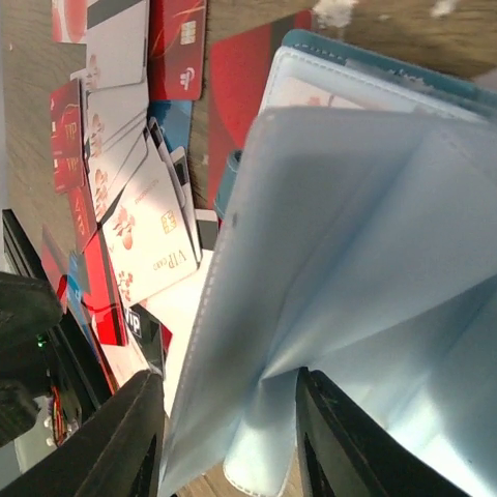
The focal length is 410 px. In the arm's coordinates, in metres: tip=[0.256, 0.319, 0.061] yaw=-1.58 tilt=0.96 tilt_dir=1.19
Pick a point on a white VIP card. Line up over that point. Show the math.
White VIP card: pixel (145, 232)
Spot straight below the gripper: (244, 388)
Gap right in the picture ≈ -0.127 m
Gap up in the picture ≈ 0.027 m
Picture right, in the arm's axes = (cos(yaw), sin(yaw)) = (cos(-1.58), sin(-1.58)) = (-0.009, -1.000)
Picture up, in the arm's axes = (-sin(yaw), cos(yaw)) = (1.000, -0.009)
Move = gap right × picture right + gap up × picture up = -0.127 × (-0.009, -1.000) + 0.027 × (1.000, -0.009) = (0.028, 0.127) m
Target = tip + move = (0.256, 0.319) + (0.028, 0.127) = (0.284, 0.446) m
Distance to move = √(0.028² + 0.127²) = 0.130 m
Lined up before moving (within 0.02 m)? 0.130 ≥ 0.02, so no
